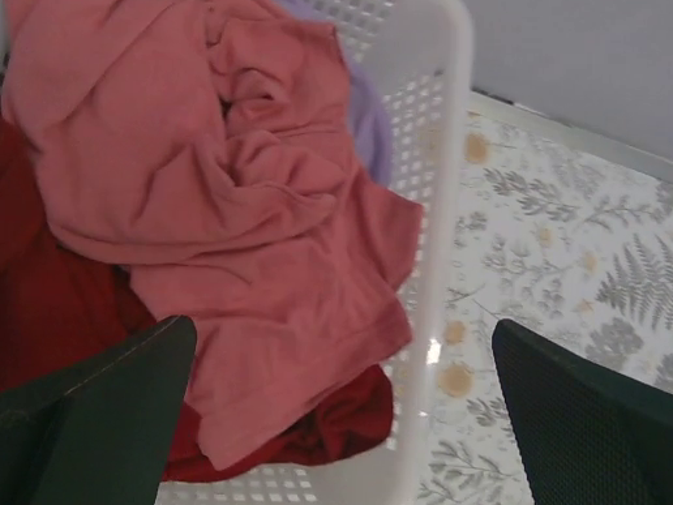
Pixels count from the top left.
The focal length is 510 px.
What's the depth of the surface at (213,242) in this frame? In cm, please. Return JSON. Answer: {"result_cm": 25.4}
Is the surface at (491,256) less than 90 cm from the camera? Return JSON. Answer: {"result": true}
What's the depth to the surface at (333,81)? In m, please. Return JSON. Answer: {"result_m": 0.327}
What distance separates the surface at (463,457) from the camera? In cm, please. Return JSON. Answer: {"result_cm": 41.3}
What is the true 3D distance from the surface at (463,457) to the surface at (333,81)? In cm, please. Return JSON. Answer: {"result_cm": 30.9}
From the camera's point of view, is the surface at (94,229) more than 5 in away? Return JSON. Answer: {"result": true}
